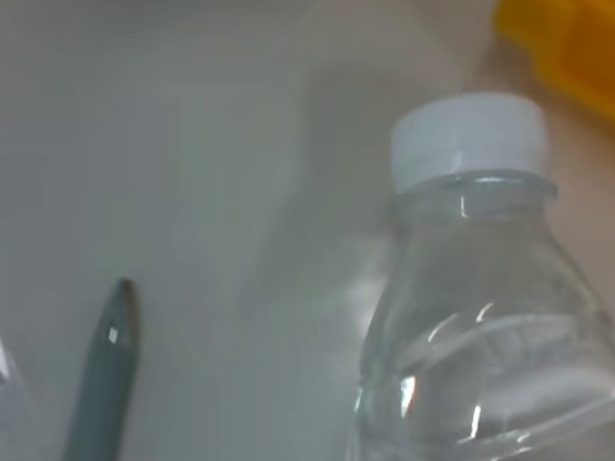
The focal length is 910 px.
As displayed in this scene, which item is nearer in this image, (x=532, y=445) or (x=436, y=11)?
(x=532, y=445)

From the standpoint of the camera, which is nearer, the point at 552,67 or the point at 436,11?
the point at 552,67

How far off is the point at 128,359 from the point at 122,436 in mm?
18

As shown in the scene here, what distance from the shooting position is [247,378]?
219mm

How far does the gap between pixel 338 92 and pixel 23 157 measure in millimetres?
82

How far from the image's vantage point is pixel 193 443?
216 mm

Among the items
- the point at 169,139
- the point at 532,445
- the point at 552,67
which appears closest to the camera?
the point at 532,445

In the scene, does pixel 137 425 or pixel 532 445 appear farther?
pixel 137 425

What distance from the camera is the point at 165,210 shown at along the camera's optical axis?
0.229 metres

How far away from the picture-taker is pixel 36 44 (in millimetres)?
240

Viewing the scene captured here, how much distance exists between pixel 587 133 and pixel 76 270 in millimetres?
131

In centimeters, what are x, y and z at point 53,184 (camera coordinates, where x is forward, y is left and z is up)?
(23.1, 6.4, 1.2)

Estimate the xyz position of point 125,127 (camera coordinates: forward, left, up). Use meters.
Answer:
(0.234, 0.047, 0.026)

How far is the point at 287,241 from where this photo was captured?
0.743 ft

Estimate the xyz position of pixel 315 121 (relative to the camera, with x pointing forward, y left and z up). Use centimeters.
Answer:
(23.4, -0.2, 2.8)

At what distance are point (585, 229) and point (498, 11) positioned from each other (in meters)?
0.063

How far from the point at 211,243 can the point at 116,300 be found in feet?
0.089

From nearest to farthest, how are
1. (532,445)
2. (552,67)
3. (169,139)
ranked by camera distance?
(532,445), (552,67), (169,139)

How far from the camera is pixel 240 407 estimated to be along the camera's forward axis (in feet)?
0.714

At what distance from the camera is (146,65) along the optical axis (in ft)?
0.780

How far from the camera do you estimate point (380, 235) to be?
227 millimetres

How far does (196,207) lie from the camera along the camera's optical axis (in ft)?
0.751

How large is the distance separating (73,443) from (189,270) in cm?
5.0
